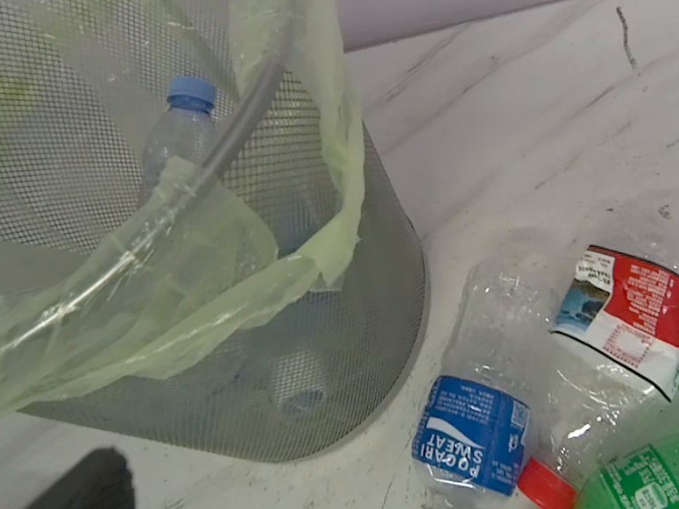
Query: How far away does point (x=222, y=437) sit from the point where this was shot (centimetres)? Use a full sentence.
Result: Point (x=222, y=437) appears at a camera distance of 35.6 cm.
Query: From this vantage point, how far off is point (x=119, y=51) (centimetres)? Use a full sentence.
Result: The estimated depth of point (x=119, y=51) from the camera is 40.0 cm.
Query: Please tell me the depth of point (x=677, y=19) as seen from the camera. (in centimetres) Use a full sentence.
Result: The estimated depth of point (x=677, y=19) from the camera is 46.1 cm.
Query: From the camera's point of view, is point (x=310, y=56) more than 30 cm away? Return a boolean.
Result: False
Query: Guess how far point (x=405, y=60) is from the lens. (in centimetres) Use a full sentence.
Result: Point (x=405, y=60) lies at roughly 57.1 cm from the camera.
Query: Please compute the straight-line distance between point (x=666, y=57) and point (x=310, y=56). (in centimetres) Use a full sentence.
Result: The actual distance between point (x=666, y=57) and point (x=310, y=56) is close to 37.8 cm.
